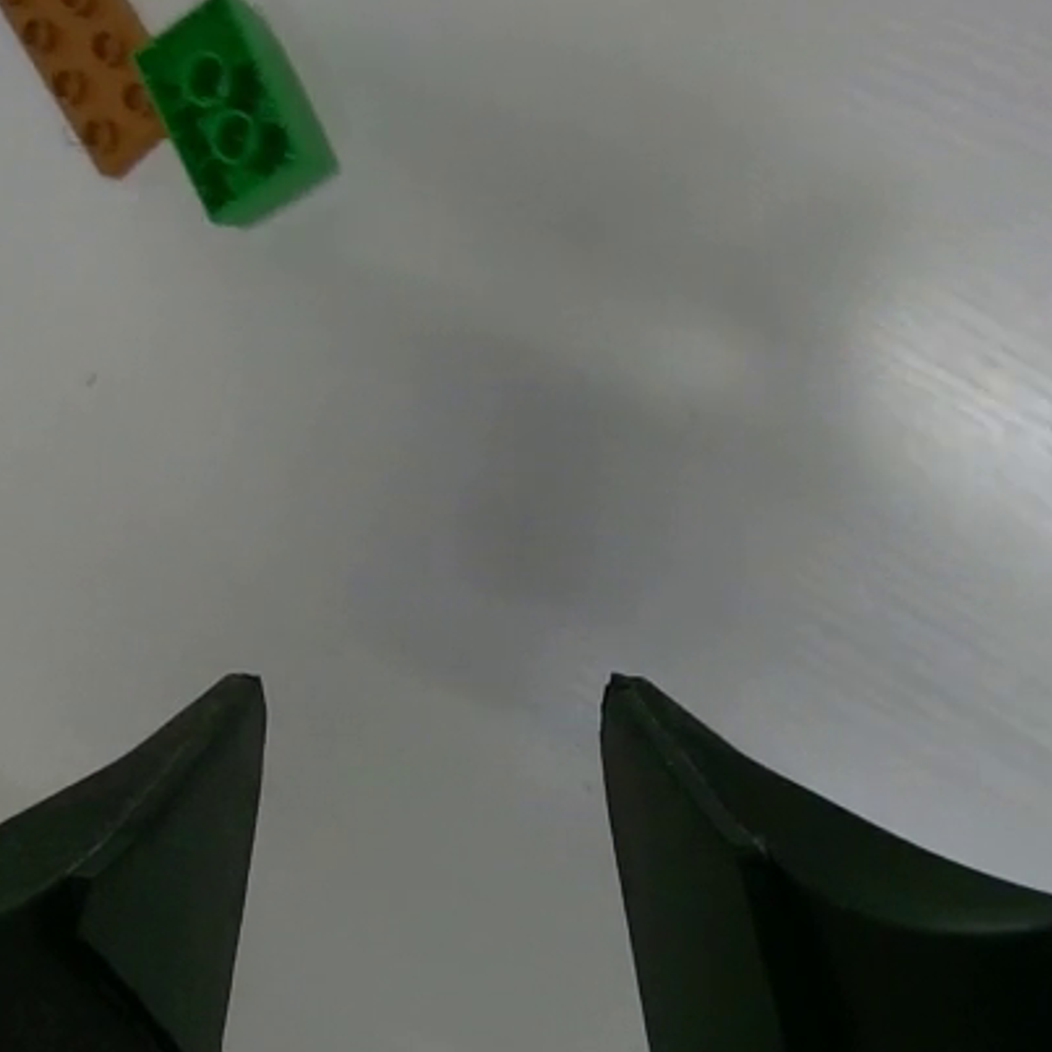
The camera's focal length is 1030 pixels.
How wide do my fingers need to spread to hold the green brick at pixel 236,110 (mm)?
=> 36 mm
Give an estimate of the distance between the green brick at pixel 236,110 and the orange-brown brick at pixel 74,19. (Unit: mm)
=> 63 mm
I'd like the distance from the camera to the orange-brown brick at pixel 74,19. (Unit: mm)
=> 277 mm
